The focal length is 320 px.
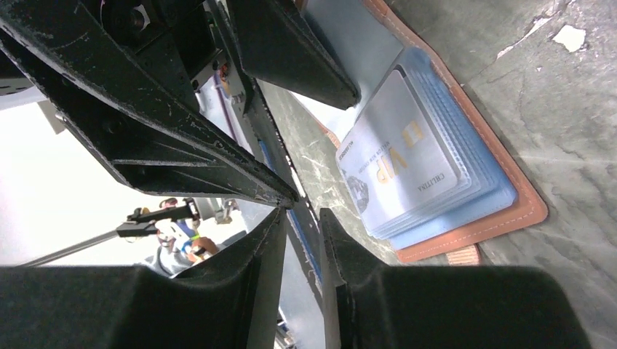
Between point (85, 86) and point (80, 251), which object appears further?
point (80, 251)

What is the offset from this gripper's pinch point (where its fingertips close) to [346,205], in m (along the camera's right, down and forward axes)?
(0.031, 0.007, 0.101)

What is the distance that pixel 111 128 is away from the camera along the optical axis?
129mm

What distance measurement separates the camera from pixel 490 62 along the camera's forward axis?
109mm

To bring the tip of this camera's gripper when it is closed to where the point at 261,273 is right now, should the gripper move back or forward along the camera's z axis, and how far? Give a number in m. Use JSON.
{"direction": "back", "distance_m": 0.070}

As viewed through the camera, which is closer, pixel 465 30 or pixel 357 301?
pixel 357 301

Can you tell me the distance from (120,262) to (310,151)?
280.0cm

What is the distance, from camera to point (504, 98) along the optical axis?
0.358 ft

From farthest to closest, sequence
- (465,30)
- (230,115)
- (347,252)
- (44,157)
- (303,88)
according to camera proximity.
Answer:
1. (44,157)
2. (230,115)
3. (303,88)
4. (465,30)
5. (347,252)

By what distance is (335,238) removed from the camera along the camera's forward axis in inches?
3.88

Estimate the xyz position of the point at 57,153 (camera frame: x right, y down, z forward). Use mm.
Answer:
(-2009, -157, 2446)

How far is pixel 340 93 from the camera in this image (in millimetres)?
175

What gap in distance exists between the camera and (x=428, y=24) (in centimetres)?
12.7

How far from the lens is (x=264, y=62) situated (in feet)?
0.602

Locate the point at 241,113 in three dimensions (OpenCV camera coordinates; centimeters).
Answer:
(-9.4, -7.7, 41.2)

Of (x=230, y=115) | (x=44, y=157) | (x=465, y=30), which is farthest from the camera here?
(x=44, y=157)

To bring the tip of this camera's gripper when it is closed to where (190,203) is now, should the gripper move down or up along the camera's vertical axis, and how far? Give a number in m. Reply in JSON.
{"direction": "down", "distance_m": 0.085}

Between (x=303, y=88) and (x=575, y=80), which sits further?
(x=303, y=88)

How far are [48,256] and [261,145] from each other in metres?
2.818

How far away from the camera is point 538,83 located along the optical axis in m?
0.098

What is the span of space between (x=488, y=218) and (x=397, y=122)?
2.26 inches

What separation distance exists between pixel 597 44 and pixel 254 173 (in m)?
0.115

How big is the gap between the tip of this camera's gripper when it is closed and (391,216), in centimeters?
5.0

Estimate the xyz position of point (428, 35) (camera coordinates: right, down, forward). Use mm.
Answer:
(47, -56, 129)

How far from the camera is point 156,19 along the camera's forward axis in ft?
0.469

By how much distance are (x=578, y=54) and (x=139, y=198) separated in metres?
2.940

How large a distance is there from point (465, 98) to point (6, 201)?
319.9cm
